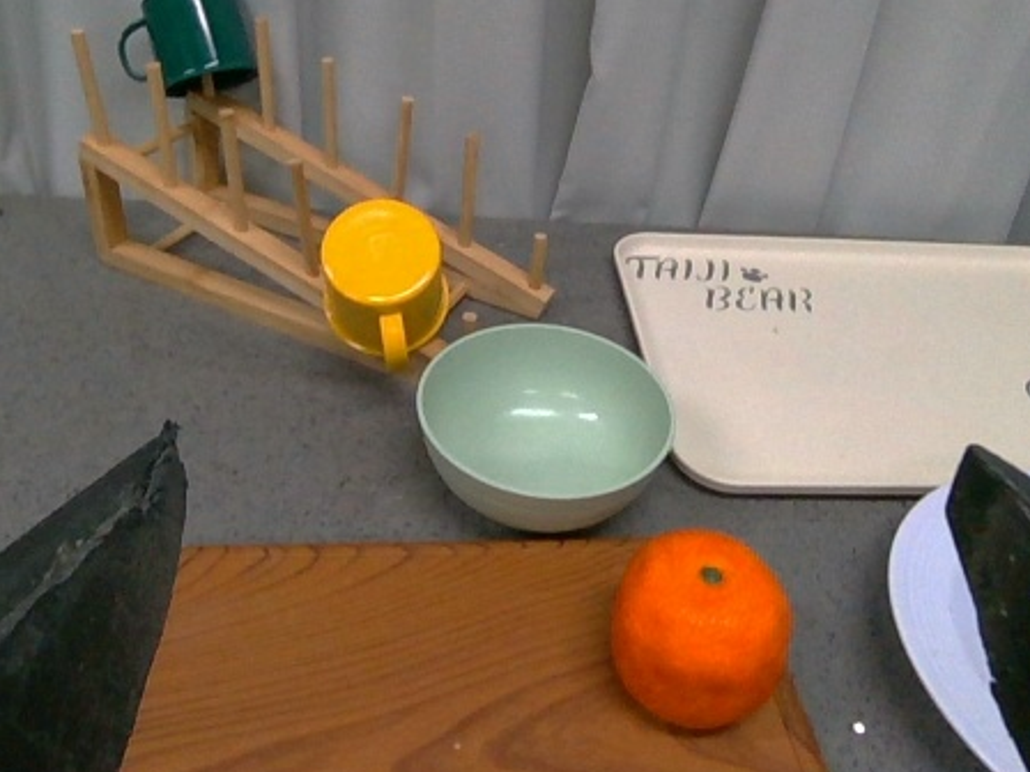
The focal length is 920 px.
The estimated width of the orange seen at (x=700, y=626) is 7.1 centimeters.
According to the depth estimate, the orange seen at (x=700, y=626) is 35.2 centimeters from the camera.
